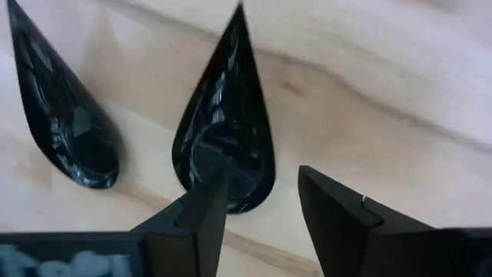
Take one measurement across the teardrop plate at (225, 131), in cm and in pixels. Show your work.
Physical span ~ 3.7 cm
Edges: (180, 120), (264, 102)
Apparent span = sqrt((264 - 180)**2 + (120 - 102)**2) = 86 px
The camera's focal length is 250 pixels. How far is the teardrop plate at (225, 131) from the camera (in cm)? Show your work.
Depth = focal length * physical span / apparent span = 250 * 3.7 / 86 = 10.8 cm
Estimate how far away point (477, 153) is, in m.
0.105
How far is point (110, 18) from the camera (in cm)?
11.7
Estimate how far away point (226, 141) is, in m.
0.108
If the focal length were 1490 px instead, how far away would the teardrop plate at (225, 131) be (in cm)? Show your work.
Depth = focal length * physical span / apparent span = 1490 * 3.7 / 86 = 64.1 cm
